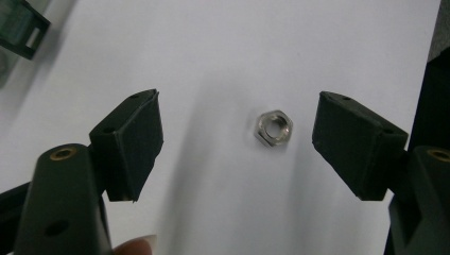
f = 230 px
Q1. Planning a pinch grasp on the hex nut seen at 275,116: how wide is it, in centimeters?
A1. 2.3 centimeters

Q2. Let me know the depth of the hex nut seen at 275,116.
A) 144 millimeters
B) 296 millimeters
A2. A

